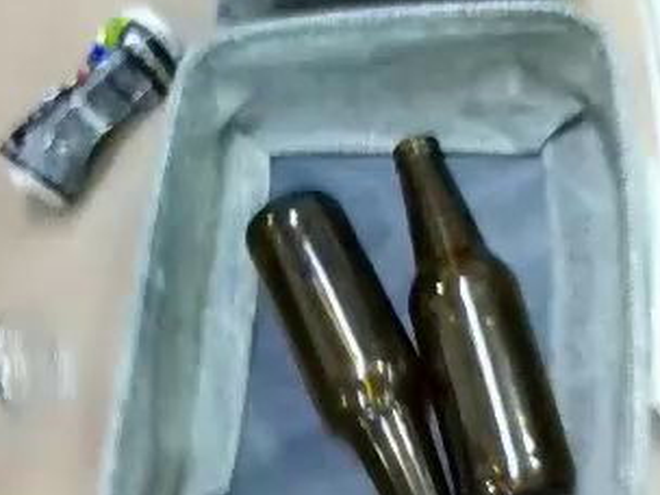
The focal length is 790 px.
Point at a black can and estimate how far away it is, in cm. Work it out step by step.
Position in the image: (85, 122)
Edges: (24, 188), (166, 29)
Apparent size = √((166 − 24)² + (188 − 29)²) = 213 px
Real size ≈ 13.1 cm
Distance from the camera = focal length × real size ÷ apparent size = 790 × 13.1 ÷ 213 = 48.6 cm
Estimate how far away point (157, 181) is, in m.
0.37
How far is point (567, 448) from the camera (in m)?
0.32
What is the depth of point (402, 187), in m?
0.39
